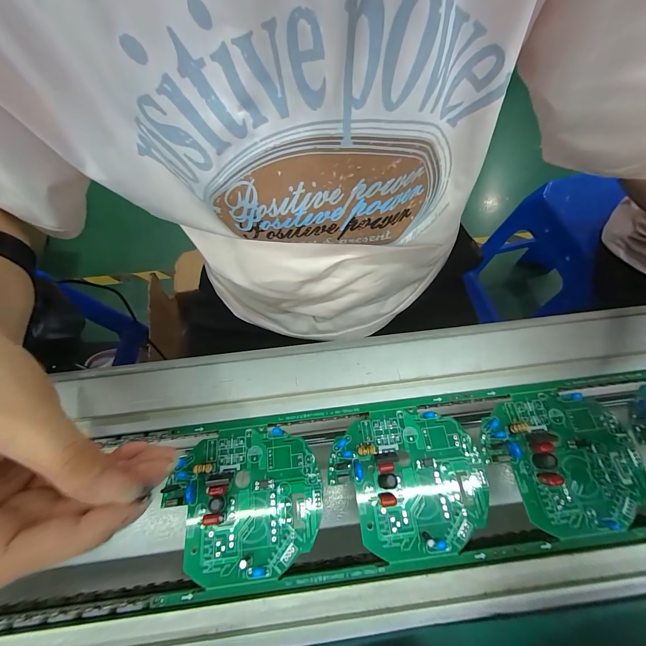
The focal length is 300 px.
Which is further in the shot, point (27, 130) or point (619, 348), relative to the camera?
point (619, 348)

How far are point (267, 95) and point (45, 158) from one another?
0.165 metres

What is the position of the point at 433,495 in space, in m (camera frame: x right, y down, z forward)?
(0.069, 0.109, 0.187)

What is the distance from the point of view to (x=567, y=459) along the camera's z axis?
7.50 inches

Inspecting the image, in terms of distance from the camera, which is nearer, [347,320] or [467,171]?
[467,171]

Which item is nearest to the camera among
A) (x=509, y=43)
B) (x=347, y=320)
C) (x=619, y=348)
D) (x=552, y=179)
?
(x=509, y=43)

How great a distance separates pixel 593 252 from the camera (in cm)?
59.0

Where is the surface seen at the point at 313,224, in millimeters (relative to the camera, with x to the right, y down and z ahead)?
(-7, -71, 216)

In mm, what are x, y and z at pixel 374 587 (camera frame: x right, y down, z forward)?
(28, 145, 164)

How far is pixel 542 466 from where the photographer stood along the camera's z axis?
18.7 centimetres

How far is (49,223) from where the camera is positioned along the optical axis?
0.816 feet

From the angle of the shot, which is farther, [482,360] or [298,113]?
[482,360]

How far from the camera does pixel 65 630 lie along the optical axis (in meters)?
0.161

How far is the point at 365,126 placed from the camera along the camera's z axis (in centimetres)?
16.1

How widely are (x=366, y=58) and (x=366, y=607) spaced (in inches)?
10.99

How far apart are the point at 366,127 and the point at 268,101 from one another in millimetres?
54

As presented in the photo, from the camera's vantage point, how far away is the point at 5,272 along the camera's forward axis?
0.668ft

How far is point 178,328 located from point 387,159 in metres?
0.860

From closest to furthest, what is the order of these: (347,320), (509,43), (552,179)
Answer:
(509,43) → (347,320) → (552,179)

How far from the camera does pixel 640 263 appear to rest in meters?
0.464

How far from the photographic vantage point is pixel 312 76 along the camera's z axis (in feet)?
0.500

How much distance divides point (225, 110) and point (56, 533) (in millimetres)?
209

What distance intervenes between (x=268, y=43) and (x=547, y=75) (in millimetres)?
155
